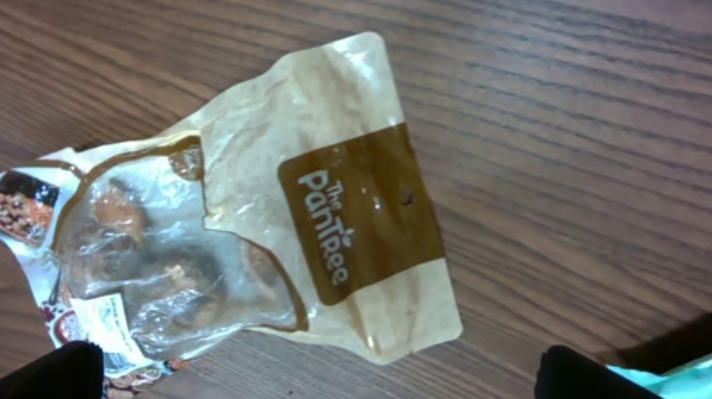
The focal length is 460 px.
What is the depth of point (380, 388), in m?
0.25
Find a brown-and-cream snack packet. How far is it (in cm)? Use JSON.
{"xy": [240, 223], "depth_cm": 21.4}
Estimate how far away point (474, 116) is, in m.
0.21
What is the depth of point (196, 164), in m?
0.23
